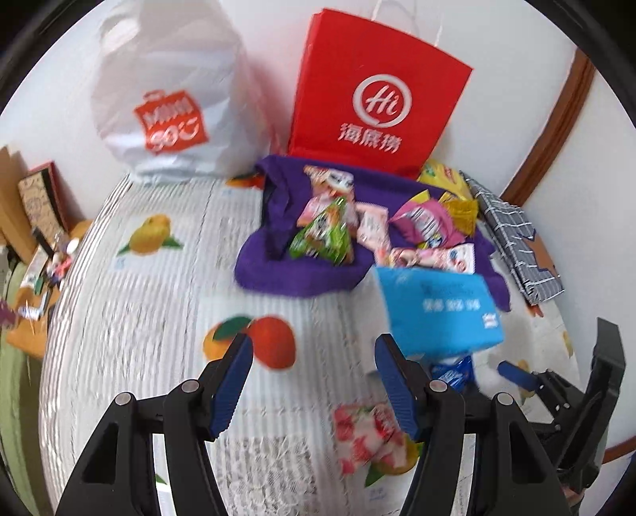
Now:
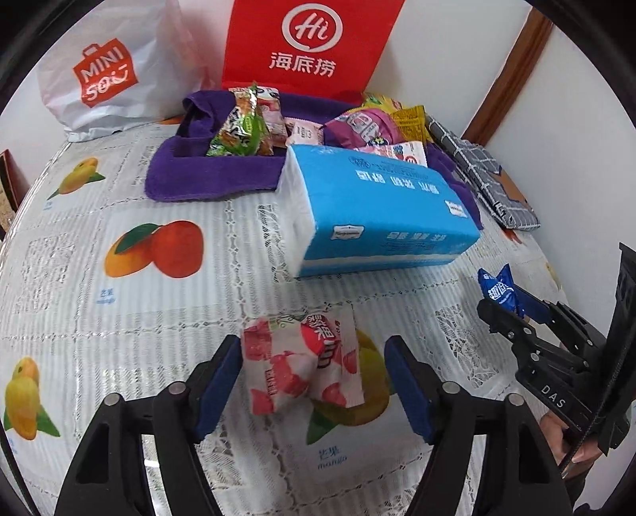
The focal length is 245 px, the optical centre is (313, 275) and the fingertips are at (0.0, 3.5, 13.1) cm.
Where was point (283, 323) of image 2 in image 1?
[362, 418]
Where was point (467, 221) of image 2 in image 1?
[496, 330]
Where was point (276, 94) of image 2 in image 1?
[351, 182]
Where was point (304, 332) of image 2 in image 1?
[375, 424]
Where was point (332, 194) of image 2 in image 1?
[405, 323]
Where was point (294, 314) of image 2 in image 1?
[365, 403]
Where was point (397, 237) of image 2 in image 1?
[445, 353]
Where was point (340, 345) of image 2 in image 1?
[396, 431]
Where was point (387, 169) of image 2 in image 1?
[445, 291]
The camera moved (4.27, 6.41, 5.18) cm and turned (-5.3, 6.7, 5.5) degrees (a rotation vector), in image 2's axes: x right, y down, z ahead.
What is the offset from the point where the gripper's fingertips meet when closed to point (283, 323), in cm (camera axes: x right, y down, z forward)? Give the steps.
In image 1: (362, 418)
Lens distortion: too large to triangulate
Estimated depth ≈ 12.1 cm
Right of the camera = (x - centre x) · depth / focal length = (283 - 313) · 12.1 / 245 = -1.5 cm
Down from the camera = (y - centre y) · depth / focal length = (323 - 275) · 12.1 / 245 = 2.4 cm
Offset = (right, down, depth) - fingertips = (-1.5, 2.4, 12.1) - (0.0, 3.5, 13.1) = (-1.5, -1.1, -1.0) cm
Between the fingers? maybe
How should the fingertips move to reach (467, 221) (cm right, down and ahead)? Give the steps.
In image 1: (496, 330)
Lens distortion: too large to triangulate
Estimated depth ≈ 17.1 cm
Right of the camera ≈ 12.8 cm
Down from the camera ≈ -4.6 cm
Offset = (right, down, depth) - fingertips = (12.8, -4.6, 17.1) - (0.0, 3.5, 13.1) = (12.8, -8.1, 4.0) cm
Between the fingers? no
